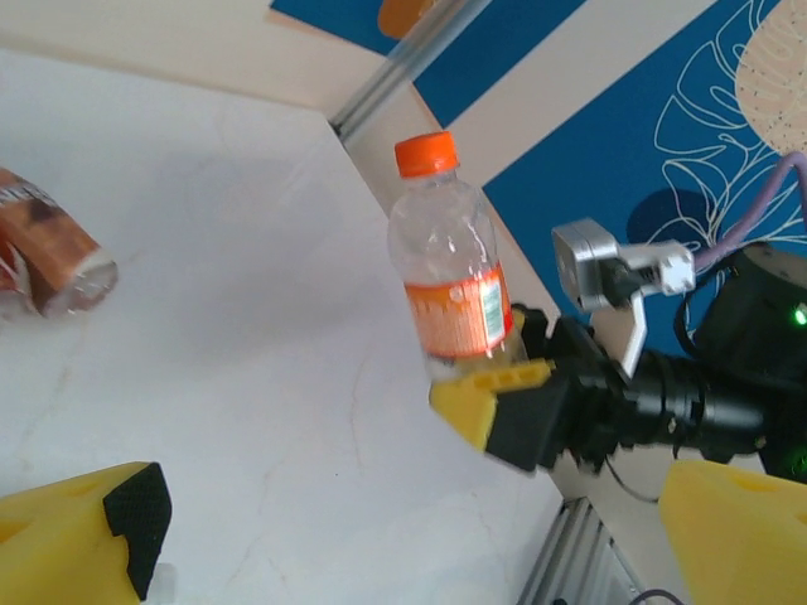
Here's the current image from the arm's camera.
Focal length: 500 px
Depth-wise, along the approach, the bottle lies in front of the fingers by 16.2 cm.
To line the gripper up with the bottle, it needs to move 1.9 cm right.
